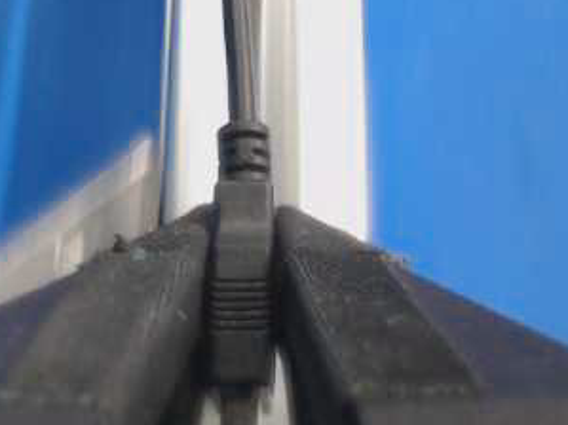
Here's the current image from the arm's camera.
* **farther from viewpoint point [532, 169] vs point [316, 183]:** Point [532, 169].
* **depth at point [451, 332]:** 95 mm.
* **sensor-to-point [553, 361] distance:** 87 mm.
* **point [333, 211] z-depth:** 176 mm.
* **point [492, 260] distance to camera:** 215 mm.
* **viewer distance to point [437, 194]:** 218 mm.
